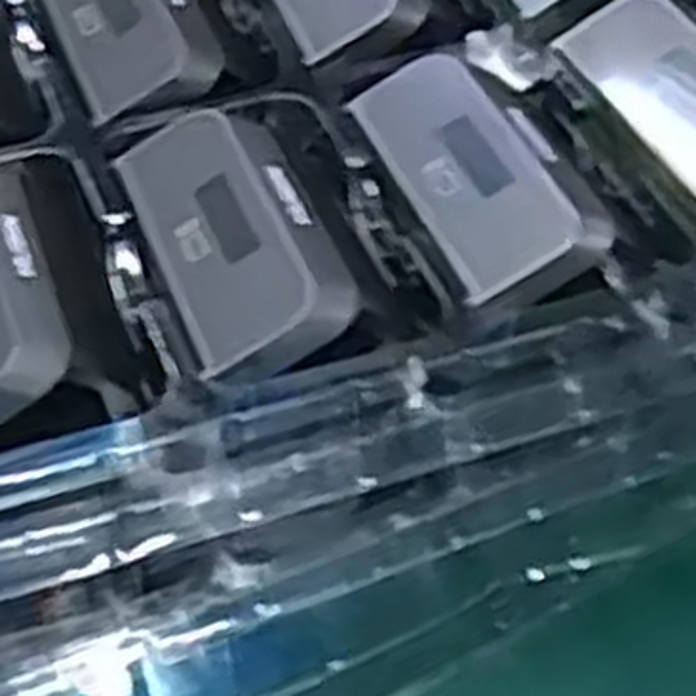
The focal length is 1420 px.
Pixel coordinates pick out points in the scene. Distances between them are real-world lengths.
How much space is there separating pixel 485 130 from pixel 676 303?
57 mm

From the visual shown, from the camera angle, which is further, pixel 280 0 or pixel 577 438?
pixel 280 0

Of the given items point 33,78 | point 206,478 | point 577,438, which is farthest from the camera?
point 33,78

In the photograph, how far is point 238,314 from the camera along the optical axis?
0.923 ft

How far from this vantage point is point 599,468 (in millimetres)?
330

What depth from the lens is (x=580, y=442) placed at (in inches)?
12.78

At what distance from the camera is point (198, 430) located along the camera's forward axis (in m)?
0.280

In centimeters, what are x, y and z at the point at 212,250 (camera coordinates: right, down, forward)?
(-2.9, -2.1, 29.8)

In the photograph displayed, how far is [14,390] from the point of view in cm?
26.5

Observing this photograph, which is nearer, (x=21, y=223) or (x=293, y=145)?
(x=21, y=223)

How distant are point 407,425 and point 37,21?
0.152m

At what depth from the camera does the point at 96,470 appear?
278 mm

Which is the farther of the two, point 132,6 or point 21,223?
point 132,6

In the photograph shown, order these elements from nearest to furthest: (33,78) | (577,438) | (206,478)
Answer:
(206,478)
(577,438)
(33,78)

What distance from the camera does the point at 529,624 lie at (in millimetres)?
365

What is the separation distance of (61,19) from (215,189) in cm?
8.6

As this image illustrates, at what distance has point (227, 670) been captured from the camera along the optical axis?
1.042 feet

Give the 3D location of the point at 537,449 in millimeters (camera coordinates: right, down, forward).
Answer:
(42, 23, 322)

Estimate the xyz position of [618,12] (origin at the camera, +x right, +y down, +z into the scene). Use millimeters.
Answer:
(68, -85, 360)

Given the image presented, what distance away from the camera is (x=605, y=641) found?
0.367 m

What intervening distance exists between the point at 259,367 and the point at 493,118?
8.6 cm

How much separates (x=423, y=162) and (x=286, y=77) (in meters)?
0.051

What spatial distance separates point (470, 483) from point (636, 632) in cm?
8.1
